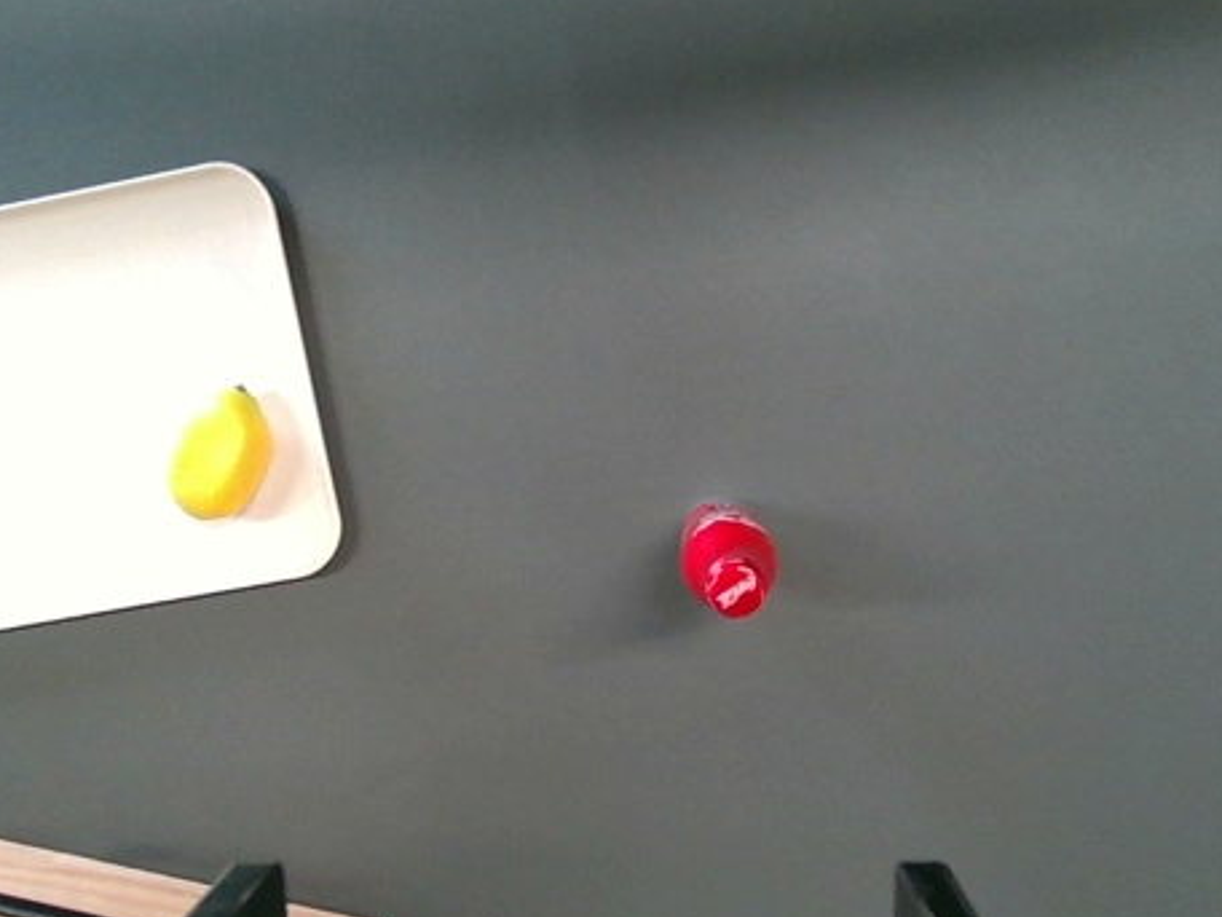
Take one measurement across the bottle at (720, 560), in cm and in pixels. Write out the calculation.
True span ≈ 5.0 cm
Edge pixels: (682, 560), (775, 560)
Span in pixels = 775 − 682 = 93 px
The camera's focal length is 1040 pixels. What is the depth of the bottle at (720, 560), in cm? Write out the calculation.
Distance from the camera = focal length × true span / span in pixels = 1040 × 5.0 / 93 = 55.9 cm
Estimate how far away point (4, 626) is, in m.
0.690
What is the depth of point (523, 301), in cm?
66.2
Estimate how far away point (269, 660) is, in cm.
69.0
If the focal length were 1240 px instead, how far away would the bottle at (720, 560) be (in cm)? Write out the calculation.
Distance from the camera = focal length × true span / span in pixels = 1240 × 5.0 / 93 = 66.7 cm
